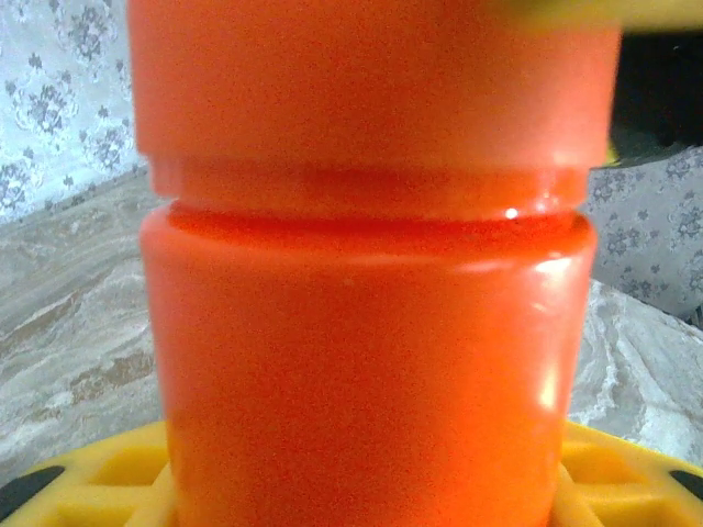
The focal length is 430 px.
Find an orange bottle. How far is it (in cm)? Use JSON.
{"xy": [369, 251], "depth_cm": 4.3}
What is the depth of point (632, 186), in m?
0.57
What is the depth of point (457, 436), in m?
0.05
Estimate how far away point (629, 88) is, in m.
0.09
